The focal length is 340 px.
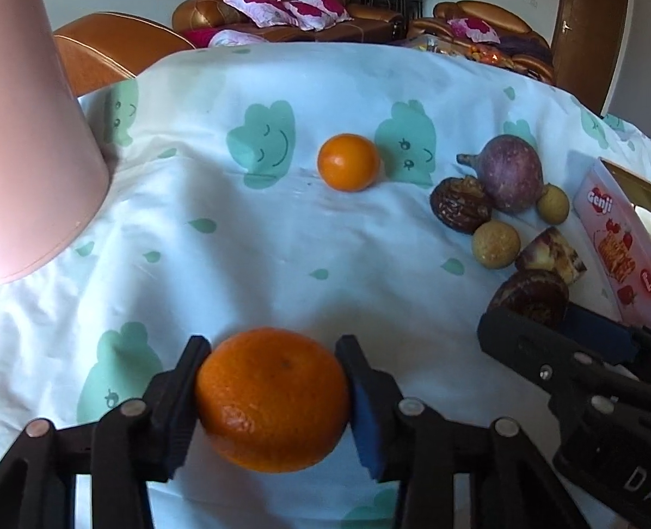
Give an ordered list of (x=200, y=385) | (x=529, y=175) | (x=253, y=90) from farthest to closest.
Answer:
(x=253, y=90) > (x=529, y=175) > (x=200, y=385)

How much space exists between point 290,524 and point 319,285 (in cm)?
10.0

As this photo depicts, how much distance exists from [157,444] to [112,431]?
11mm

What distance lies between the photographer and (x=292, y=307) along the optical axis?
141 millimetres

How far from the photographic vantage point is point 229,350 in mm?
90

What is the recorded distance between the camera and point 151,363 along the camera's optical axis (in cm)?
11.3

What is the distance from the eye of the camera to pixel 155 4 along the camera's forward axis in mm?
1574

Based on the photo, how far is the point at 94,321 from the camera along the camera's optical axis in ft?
0.399

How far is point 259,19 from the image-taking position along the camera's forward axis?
1.703m

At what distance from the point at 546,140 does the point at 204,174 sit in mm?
262

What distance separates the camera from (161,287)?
135 mm

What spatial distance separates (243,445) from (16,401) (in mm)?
116

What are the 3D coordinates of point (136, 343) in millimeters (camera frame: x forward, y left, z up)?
(116, 75, -33)

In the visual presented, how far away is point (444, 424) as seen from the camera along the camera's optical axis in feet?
0.244

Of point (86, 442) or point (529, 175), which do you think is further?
point (529, 175)

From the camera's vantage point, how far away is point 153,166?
0.188 meters

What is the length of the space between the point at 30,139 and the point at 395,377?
8.43 inches

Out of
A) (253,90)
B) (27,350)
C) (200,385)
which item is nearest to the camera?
(200,385)

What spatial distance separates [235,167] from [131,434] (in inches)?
6.87

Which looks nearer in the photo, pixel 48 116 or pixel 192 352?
pixel 192 352

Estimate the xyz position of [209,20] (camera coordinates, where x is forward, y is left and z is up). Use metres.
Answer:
(1.686, 0.702, 1.641)

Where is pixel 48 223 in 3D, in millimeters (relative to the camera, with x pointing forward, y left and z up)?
(140, 156, 24)

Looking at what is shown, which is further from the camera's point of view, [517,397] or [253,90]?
[253,90]
